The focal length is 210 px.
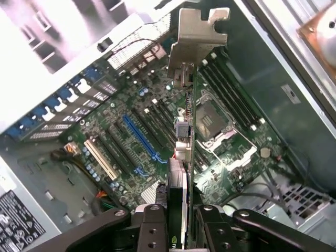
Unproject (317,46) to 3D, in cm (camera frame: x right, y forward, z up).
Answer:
(29.7, 40.7, 16.4)

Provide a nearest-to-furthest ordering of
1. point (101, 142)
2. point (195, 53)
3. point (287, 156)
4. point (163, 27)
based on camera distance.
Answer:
1. point (195, 53)
2. point (163, 27)
3. point (101, 142)
4. point (287, 156)

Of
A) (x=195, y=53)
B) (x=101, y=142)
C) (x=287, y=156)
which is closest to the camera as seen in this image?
(x=195, y=53)

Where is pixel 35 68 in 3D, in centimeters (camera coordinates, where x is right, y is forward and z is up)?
(-25.8, 39.7, 11.5)

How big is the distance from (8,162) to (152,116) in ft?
0.722

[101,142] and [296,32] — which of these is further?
[296,32]

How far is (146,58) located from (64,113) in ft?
0.529

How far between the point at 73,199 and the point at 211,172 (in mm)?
237

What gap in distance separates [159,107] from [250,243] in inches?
12.06

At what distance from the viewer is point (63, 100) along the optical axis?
271mm

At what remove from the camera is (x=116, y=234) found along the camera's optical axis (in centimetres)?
9.2

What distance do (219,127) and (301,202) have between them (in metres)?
0.189

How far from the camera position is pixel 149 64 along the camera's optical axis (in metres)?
0.368

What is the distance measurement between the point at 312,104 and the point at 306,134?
78 millimetres

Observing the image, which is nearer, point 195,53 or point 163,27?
point 195,53

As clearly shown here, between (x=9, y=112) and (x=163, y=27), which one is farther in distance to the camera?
(x=163, y=27)

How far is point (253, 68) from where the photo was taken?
1.028 ft

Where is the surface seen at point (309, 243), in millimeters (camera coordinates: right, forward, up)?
(54, 77, -44)

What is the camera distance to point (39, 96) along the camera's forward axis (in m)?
0.229

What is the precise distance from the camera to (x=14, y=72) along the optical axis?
15.60 inches

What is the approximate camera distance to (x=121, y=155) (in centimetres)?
38.3

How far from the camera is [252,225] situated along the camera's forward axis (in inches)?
3.60

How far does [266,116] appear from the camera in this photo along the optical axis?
38.0 centimetres
